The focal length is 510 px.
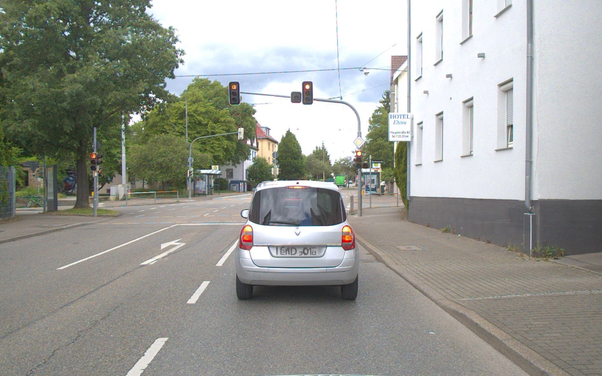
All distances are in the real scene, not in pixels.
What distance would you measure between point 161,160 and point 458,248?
4350cm

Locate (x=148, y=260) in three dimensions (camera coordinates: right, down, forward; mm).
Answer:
(-3157, 1417, 10634)

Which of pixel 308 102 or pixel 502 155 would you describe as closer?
pixel 502 155

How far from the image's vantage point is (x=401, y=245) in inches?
477

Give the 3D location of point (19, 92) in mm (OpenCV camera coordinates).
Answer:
(-13585, -4385, 24824)

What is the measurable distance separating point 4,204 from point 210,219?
8261mm

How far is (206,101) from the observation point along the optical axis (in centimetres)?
6671

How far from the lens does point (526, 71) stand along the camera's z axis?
10.4 m

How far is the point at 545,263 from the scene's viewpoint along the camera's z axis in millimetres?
9127

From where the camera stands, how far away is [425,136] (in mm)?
17501

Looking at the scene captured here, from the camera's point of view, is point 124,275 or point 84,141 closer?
point 124,275

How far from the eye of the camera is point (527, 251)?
10268mm

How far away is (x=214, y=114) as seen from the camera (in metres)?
66.8

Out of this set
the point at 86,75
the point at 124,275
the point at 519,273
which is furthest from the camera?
the point at 86,75

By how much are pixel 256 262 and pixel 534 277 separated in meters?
4.40

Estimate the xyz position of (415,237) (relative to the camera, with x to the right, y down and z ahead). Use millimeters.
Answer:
(3070, 1265, 13724)

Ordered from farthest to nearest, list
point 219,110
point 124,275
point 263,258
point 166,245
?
point 219,110
point 166,245
point 124,275
point 263,258

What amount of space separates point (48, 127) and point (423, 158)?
18824 millimetres

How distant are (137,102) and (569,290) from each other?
87.1ft

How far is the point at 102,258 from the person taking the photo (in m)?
11.0

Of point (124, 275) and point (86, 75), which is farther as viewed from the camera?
point (86, 75)

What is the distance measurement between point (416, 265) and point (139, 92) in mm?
20379

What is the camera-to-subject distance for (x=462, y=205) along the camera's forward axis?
46.1ft
